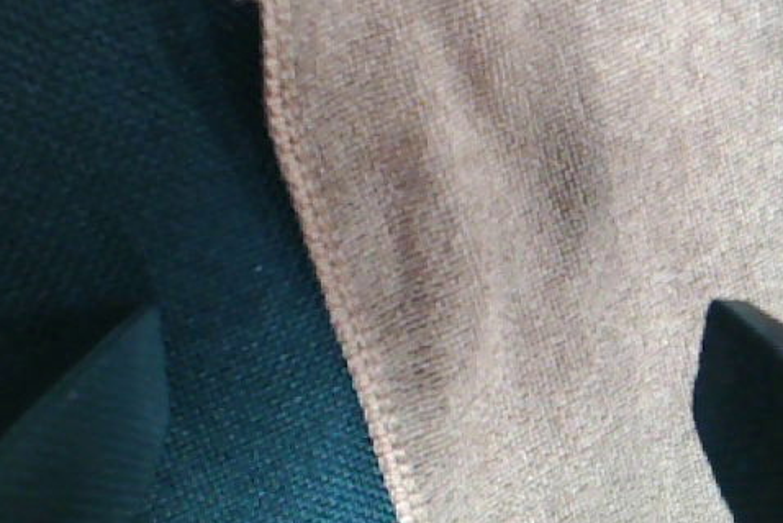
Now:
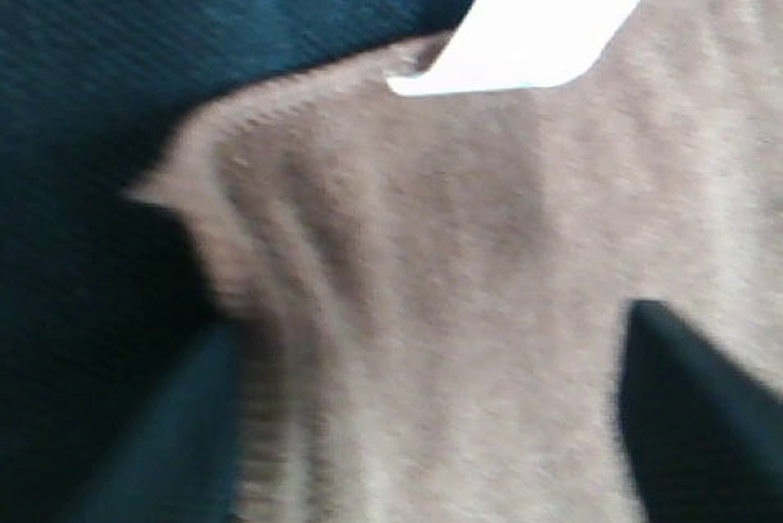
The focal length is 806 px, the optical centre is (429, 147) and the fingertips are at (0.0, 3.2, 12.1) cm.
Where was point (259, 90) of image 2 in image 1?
out of view
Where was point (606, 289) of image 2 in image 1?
[734, 119]
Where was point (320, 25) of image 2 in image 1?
out of view
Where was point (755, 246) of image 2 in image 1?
out of view
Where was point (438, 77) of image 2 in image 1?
out of view
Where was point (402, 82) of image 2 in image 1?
out of view
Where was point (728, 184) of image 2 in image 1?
out of view
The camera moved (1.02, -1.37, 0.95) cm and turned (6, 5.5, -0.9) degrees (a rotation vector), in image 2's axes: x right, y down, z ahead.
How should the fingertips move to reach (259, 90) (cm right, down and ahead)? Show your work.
Same point in image 1: out of view, so can't triangulate
Depth by eye ≈ 11.4 cm
Right of the camera = (x - centre x) × depth / focal length = (259 - 429) × 11.4 / 806 = -2.4 cm
Down from the camera = (y - centre y) × depth / focal length = (90 - 147) × 11.4 / 806 = -0.8 cm
Offset = (right, down, depth) - fingertips = (-2.4, -0.8, 11.4) - (0.0, 3.2, 12.1) = (-2.4, -4.0, -0.7) cm
Is that point where the fingertips would close? no
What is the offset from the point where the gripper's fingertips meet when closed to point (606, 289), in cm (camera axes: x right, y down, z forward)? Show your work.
Same point in image 1: (734, 119)
Lens distortion: small
With the camera's turn undone = (734, 119) rotated by (-6, -5.5, 0.9) degrees = (649, 207)
Disparity in y = 207 - 289 = -82 px
Pixels from centre = 207 - 147 = 60 px
Depth = (focal length × move down - pixels from centre × move ahead) / disparity = (806 × (-1.37) - 60 × 0.95) / (-82) = (-1104.22 - 57) / (-82) = -1161.22 / (-82) = 14.2 cm
Right of the camera = (x - centre x) × depth / focal length = (606 - 429) × 14.2 / 806 = 3.1 cm
Down from the camera = (y - centre y) × depth / focal length = (289 - 147) × 14.2 / 806 = 2.5 cm
Offset = (right, down, depth) - fingertips = (3.1, 2.5, 14.2) - (0.0, 3.2, 12.1) = (3.1, -0.7, 2.1) cm
Is that point where the fingertips would close? no
